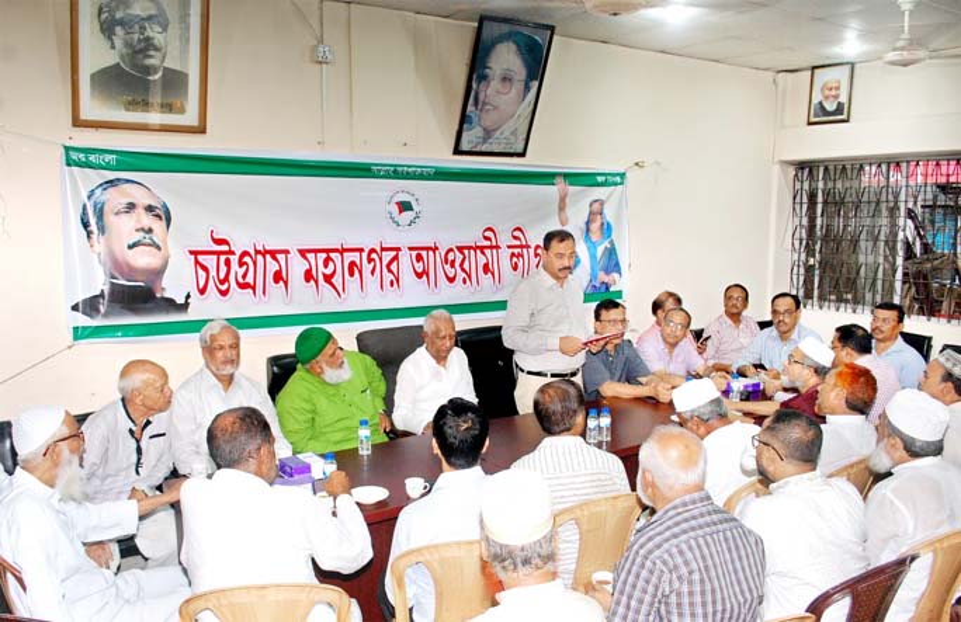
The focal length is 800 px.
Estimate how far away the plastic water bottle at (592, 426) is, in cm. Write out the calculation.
Edge pixels: (593, 407), (591, 444)
Real span ≈ 16.6 cm
Span in the image = √((593 − 591)² + (444 − 407)²) = 37 px
Depth = focal length × real span ÷ span in the image = 800 × 16.6 ÷ 37 = 358.9 cm
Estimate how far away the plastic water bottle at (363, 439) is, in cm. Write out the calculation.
Edge pixels: (364, 418), (364, 455)
Real span ≈ 15.5 cm
Span in the image = 455 − 418 = 37 px
Depth = focal length × real span ÷ span in the image = 800 × 15.5 ÷ 37 = 335.1 cm
